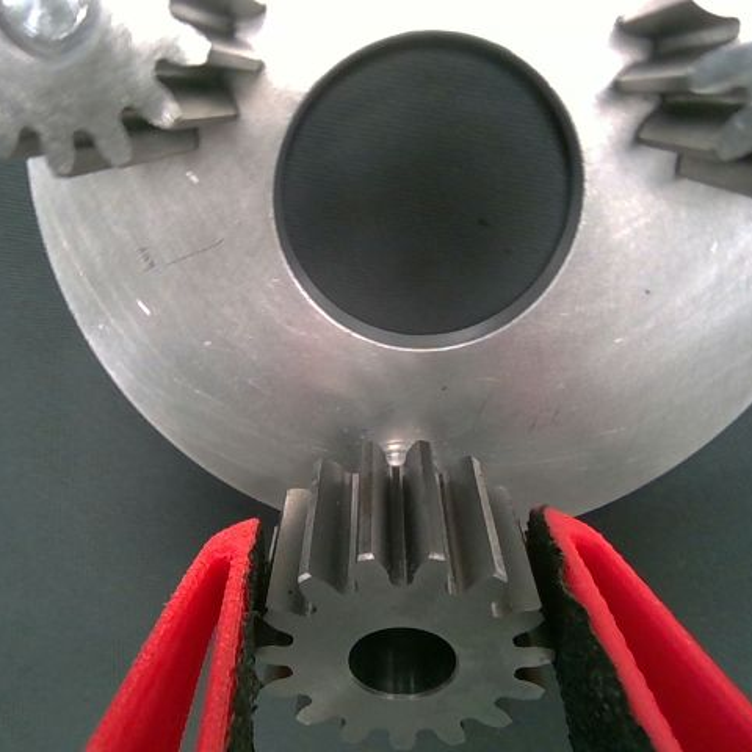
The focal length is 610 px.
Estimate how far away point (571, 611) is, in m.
0.08
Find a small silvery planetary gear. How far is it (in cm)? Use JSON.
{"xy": [361, 619], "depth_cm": 8.1}
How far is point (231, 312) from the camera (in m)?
0.11
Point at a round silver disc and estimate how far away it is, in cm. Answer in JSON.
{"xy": [226, 314], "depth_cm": 10.6}
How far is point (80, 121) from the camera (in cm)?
6.9
